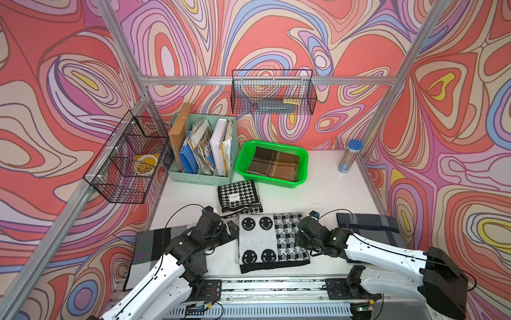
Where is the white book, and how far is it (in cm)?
(221, 139), 90.6 cm
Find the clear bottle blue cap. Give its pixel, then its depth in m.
(355, 146), 0.981 m
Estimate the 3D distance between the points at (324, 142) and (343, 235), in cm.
74.7
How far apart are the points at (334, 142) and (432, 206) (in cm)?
60.9
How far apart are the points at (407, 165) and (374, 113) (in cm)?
34.4
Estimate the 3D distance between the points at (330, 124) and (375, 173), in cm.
37.4
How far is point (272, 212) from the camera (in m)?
0.955
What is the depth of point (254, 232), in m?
0.853
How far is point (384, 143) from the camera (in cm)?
103.1
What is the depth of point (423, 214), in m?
0.786
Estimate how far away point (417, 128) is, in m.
0.812
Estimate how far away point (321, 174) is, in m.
1.110
